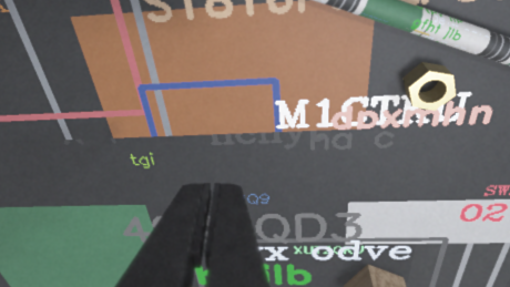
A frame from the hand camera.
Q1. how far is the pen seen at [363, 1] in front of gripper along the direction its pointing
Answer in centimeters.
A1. 5.7 centimeters.

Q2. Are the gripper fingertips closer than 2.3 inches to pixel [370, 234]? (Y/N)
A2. N.

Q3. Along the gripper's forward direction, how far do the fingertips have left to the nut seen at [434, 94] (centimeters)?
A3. 6.3 centimeters.

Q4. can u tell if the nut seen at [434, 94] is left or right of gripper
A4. Right.

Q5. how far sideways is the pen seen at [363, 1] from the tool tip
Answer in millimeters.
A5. Right 47 millimeters.

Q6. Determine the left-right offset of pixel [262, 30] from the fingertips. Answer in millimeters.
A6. Right 13 millimeters.

